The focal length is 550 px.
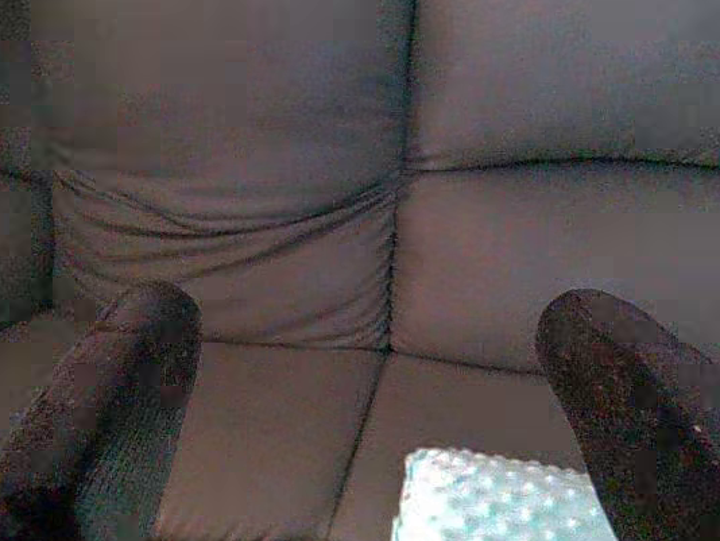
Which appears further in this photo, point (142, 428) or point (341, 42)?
point (341, 42)

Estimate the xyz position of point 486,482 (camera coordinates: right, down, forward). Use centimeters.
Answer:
(10.1, 16.9, 43.2)

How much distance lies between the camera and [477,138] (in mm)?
653

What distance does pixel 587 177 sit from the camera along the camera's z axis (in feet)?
2.107

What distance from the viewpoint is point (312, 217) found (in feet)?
2.293

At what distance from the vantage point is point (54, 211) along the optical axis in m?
0.767

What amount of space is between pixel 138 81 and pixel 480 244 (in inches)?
17.99

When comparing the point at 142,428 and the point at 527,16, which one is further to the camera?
the point at 527,16

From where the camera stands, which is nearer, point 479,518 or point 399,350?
point 479,518

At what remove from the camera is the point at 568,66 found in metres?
0.584

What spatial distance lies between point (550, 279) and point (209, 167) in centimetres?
43.3

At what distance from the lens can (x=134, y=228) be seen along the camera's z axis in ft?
2.333

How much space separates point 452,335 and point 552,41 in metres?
0.350

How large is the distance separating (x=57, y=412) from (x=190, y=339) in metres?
0.035

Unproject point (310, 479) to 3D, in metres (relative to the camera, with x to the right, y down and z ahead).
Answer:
(-0.049, 0.210, 0.537)

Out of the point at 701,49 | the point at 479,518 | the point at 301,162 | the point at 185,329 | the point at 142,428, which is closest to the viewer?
the point at 142,428

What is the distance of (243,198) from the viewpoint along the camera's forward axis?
2.234 ft

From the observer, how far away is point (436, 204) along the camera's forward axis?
69.5 centimetres

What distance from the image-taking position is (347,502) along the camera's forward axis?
516mm

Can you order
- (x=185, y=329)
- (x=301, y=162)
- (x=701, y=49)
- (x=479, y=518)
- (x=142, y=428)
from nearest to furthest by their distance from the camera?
(x=142, y=428), (x=185, y=329), (x=479, y=518), (x=701, y=49), (x=301, y=162)

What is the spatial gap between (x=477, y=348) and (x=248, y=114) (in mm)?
396

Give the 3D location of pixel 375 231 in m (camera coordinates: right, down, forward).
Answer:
(0.021, -0.050, 0.715)

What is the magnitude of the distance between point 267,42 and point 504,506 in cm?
52.0
